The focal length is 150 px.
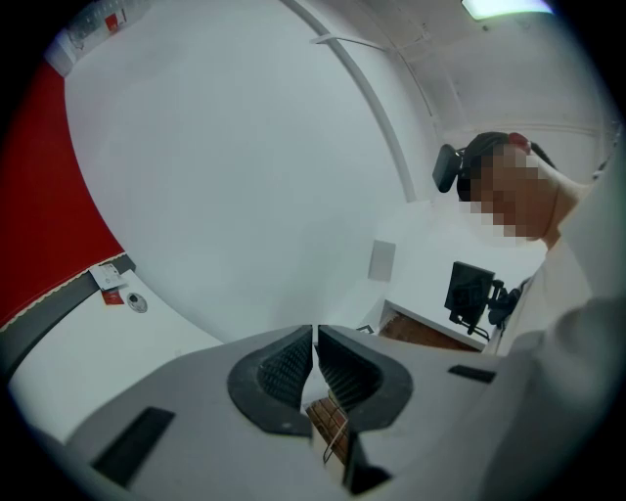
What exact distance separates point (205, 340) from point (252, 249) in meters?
0.38

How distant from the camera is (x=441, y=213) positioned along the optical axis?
910mm

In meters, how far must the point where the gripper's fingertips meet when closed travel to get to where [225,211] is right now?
0.48

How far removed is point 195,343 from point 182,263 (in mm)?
271

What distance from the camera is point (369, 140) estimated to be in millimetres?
655

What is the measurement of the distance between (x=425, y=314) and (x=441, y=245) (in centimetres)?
46.9

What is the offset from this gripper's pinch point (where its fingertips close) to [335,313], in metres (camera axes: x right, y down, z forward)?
(0.097, 0.282, 0.651)

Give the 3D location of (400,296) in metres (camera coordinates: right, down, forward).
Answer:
(0.478, 0.258, 0.757)

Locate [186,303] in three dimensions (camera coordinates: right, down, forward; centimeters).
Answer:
(-46.8, 18.7, 41.2)

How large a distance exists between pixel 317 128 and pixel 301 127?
7.4 cm

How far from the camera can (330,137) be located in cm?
55.6

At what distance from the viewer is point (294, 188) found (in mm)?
532

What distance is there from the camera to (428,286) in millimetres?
685

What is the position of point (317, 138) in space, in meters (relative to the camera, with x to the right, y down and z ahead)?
(0.003, -0.478, 0.530)

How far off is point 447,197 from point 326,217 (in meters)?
1.19

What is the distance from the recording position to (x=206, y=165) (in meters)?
0.37

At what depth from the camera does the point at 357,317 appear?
74.3 centimetres

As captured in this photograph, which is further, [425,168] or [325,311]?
[425,168]

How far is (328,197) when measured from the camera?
612 millimetres

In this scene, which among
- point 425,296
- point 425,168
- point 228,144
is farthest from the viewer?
point 425,168

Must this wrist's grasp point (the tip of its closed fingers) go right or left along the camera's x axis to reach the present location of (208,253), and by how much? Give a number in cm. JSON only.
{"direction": "left", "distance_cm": 36.9}

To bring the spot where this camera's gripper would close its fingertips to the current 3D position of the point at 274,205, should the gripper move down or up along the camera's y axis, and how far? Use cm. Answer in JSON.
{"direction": "up", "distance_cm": 22.0}

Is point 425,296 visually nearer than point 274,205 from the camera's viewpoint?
No

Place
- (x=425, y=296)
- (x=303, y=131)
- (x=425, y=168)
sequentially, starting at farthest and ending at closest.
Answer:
(x=425, y=168)
(x=425, y=296)
(x=303, y=131)

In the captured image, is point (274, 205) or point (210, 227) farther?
point (274, 205)

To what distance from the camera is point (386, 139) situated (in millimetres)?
710

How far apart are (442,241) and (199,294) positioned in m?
1.31
